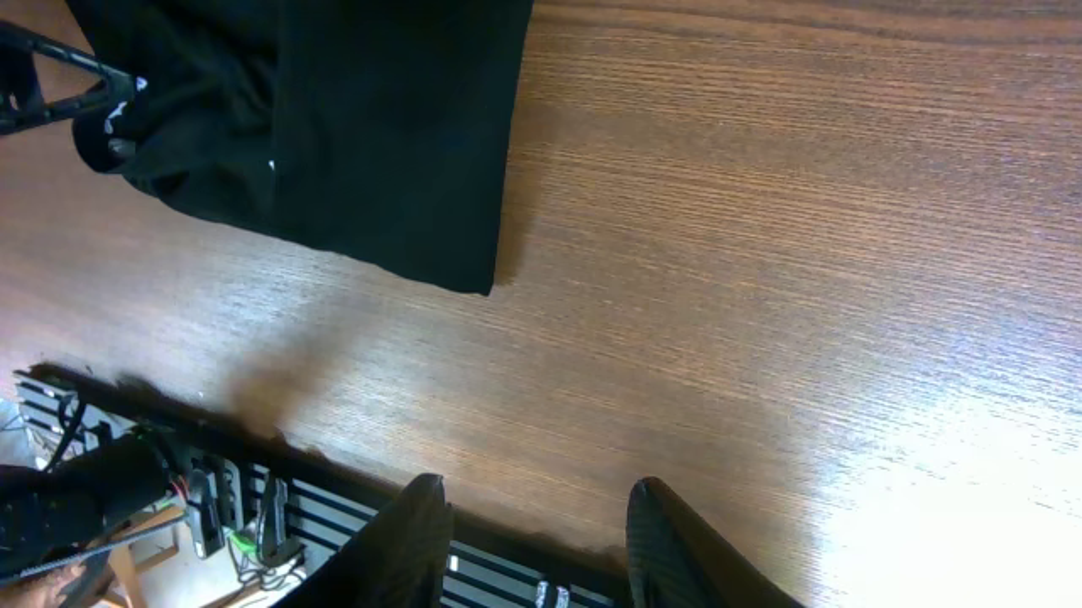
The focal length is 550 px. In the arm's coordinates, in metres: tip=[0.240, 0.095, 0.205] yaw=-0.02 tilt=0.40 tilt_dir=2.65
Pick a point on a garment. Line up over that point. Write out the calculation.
Garment: at (316, 119)
Spot straight below the gripper: (682, 274)
Offset right in the image ≈ -0.210 m
Offset up in the image ≈ 0.082 m
Image right, in the arm's axes = (cos(yaw), sin(yaw)) = (cos(-0.02), sin(-0.02)) = (1.000, -0.020)
Image up, in the arm's axes = (-sin(yaw), cos(yaw)) = (0.020, 1.000)
Move = offset right × image right + offset up × image up = -0.210 × (1.000, -0.020) + 0.082 × (0.020, 1.000) = (-0.208, 0.086) m
Goal = tip + move = (0.240, 0.095) + (-0.208, 0.086) = (0.032, 0.181) m
Length of the move = √((-0.208)² + 0.086²) = 0.225 m
Lined up before the move (within 0.02 m)? 0.225 ≥ 0.02, so no
